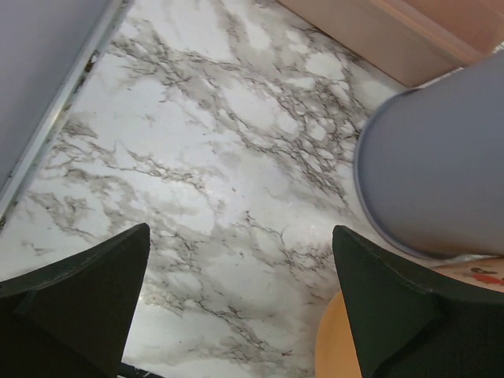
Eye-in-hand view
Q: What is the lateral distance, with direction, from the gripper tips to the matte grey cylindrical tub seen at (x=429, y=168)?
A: Just about 18.1 cm to the right.
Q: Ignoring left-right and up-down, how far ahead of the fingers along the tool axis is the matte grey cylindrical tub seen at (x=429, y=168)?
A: 13.3 cm.
